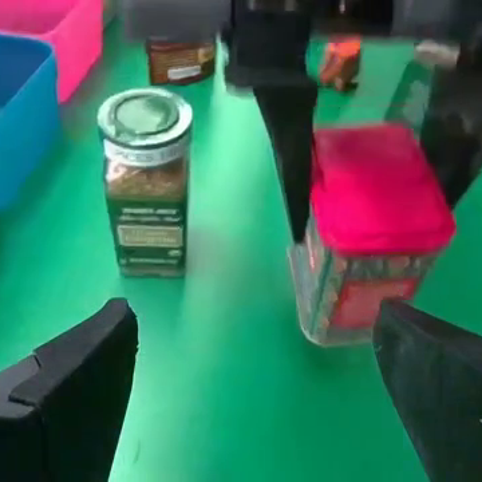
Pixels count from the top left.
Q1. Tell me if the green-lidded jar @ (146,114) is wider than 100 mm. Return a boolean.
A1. False

